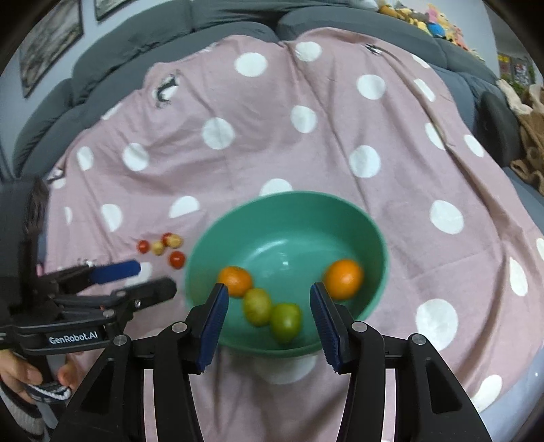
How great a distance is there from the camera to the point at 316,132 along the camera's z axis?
43.0 centimetres

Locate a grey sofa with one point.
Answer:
[136,41]

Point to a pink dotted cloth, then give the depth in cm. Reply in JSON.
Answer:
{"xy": [272, 119], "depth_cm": 41.0}

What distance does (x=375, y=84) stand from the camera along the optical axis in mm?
334

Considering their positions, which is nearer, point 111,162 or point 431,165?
point 431,165

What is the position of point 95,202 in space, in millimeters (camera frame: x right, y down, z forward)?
(-440, -77, 384)

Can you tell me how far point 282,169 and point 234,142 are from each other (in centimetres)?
12.1

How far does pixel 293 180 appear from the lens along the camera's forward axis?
437mm

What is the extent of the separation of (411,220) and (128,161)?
0.587 meters

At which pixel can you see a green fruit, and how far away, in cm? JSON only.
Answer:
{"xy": [286, 321], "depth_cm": 18.8}

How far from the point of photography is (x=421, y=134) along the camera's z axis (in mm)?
307

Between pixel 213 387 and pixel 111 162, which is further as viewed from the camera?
pixel 111 162

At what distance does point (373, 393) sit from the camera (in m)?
0.043

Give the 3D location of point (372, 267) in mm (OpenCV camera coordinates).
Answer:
(106, 36, 198)

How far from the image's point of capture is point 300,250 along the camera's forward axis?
0.291 m

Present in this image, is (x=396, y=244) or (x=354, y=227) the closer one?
(x=354, y=227)

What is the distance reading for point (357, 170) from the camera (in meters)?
0.376

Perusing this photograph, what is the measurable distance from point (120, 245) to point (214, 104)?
14.76 inches

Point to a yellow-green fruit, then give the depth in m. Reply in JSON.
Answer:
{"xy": [257, 306], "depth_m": 0.209}

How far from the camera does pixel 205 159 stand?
1.367 feet

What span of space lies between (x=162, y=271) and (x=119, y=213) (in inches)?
8.44

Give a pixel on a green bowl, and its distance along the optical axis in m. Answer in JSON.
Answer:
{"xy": [289, 196], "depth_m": 0.273}
